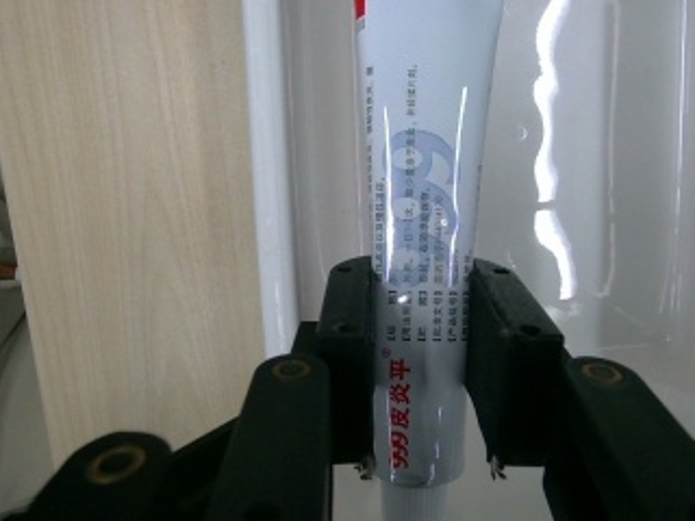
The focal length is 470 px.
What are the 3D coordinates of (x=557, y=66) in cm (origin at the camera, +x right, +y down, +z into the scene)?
(9.6, -8.9, 21.1)

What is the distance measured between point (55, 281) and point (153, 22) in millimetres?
130

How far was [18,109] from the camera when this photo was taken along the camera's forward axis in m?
0.223

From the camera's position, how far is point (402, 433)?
3.44 inches

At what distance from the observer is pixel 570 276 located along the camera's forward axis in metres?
0.223

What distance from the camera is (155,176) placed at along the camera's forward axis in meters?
0.225

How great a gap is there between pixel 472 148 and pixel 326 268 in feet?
0.495

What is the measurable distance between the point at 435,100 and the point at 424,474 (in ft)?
0.224

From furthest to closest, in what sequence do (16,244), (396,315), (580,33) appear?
(16,244)
(580,33)
(396,315)

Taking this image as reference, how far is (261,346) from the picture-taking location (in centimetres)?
23.4

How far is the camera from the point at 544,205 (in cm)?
21.9

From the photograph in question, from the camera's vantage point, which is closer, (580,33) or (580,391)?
(580,391)

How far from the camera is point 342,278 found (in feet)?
0.306

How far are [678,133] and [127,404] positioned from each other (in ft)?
0.974

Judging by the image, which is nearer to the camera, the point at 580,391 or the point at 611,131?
the point at 580,391

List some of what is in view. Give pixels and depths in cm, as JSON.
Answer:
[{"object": "white tube", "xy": [422, 270], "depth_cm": 8.4}]

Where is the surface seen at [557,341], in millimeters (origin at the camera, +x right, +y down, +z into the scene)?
(32, 12, 70)

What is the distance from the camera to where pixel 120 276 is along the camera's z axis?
0.232 m
